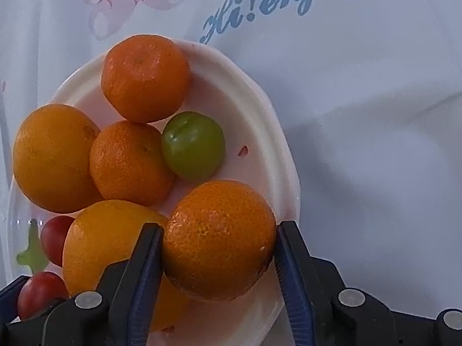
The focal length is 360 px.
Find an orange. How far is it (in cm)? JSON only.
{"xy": [218, 244], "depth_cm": 10.2}
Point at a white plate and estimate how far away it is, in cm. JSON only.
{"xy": [215, 338], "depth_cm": 14.2}
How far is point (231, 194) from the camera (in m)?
0.111
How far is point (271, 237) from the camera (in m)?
0.110
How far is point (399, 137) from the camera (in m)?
0.129
